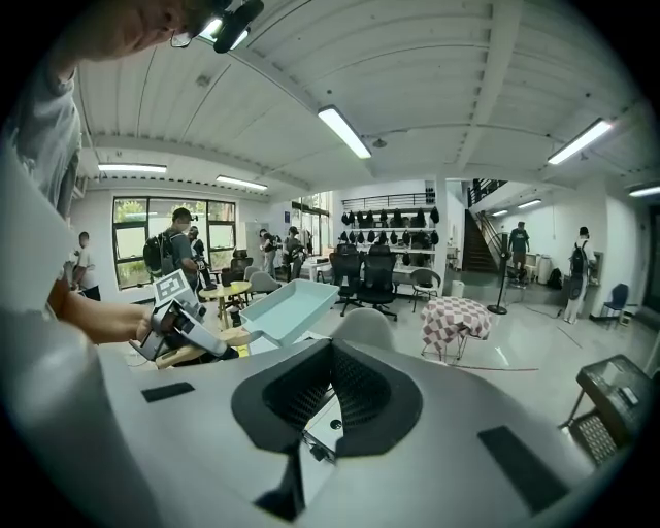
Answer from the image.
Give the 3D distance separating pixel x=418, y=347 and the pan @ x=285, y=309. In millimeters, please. 1881 mm
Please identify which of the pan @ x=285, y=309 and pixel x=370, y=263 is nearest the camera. the pan @ x=285, y=309
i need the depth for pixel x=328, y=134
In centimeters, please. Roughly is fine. 204 cm
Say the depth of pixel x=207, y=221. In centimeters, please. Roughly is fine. 384 cm
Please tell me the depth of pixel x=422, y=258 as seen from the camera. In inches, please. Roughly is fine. 107 in
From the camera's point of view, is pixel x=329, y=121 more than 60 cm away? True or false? true
